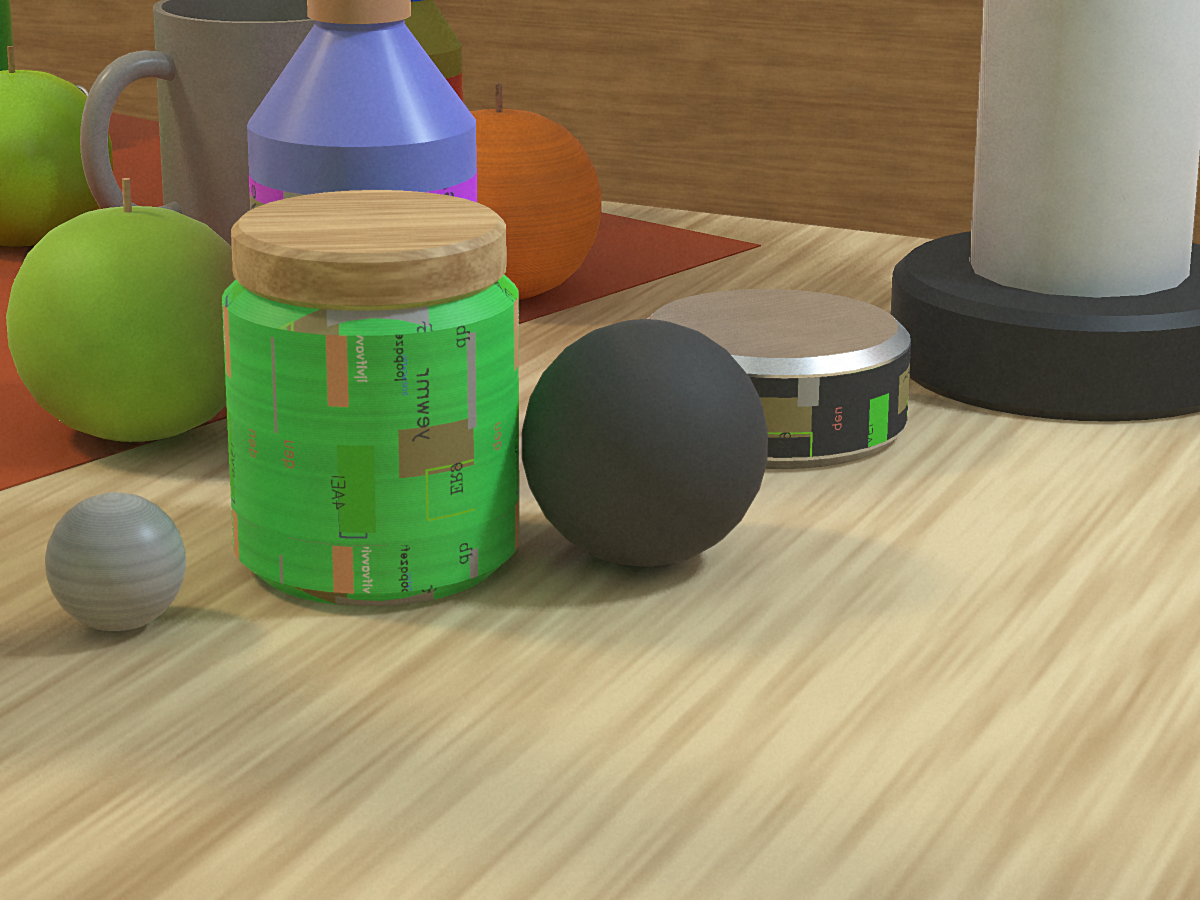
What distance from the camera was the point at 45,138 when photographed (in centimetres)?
98.0

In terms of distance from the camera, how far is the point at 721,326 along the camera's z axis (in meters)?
0.793

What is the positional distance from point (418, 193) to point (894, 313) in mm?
222

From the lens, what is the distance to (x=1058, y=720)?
606mm

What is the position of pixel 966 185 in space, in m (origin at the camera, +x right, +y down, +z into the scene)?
(0.535, -0.386, 3.738)

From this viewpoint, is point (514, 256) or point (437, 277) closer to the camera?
point (437, 277)

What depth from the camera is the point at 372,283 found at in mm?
639

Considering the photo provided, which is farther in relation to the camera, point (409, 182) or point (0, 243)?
point (0, 243)

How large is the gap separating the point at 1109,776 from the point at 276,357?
0.230 meters

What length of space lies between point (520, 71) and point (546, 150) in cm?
304.4

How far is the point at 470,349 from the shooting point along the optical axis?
0.653 m

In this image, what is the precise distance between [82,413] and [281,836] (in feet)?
0.828

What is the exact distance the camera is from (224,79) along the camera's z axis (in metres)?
0.934

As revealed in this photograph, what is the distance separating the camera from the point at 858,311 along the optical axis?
0.810 metres

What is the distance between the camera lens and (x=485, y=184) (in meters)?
0.905

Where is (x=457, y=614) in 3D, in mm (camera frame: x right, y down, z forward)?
(-37, 43, 666)

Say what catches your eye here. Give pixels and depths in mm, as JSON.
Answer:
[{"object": "jar", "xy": [372, 396], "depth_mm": 645}, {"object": "can", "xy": [811, 368], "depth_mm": 761}]

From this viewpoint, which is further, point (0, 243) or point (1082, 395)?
point (0, 243)
